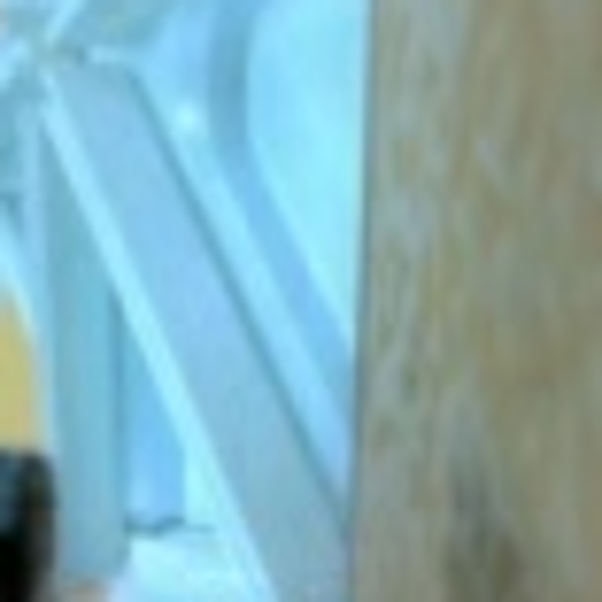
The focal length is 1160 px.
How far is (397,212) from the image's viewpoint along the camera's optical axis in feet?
0.313

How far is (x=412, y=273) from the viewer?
3.64 inches

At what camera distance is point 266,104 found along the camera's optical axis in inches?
5.77

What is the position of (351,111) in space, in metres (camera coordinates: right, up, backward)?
(0.006, 0.020, -0.129)

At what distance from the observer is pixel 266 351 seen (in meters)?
0.136

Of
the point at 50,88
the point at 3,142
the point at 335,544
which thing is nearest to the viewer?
the point at 335,544

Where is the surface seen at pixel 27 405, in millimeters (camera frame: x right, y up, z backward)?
(-56, -22, -244)

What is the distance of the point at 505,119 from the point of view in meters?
0.072

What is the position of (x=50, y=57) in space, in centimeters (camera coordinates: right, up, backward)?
(-3.2, 3.1, -15.9)

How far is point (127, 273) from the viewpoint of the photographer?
14.1cm

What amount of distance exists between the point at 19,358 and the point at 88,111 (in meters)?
0.104

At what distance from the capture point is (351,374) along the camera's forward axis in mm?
132

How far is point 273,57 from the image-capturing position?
5.63 inches

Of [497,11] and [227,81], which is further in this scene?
[227,81]

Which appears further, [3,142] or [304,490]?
[3,142]

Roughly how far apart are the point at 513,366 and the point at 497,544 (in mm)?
12

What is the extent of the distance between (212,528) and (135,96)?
69 mm

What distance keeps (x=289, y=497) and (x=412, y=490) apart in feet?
0.103

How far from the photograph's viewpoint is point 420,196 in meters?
0.090

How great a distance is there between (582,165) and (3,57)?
5.37 inches

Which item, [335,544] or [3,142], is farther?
[3,142]

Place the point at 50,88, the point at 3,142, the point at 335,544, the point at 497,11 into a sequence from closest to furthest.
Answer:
the point at 497,11 < the point at 335,544 < the point at 50,88 < the point at 3,142
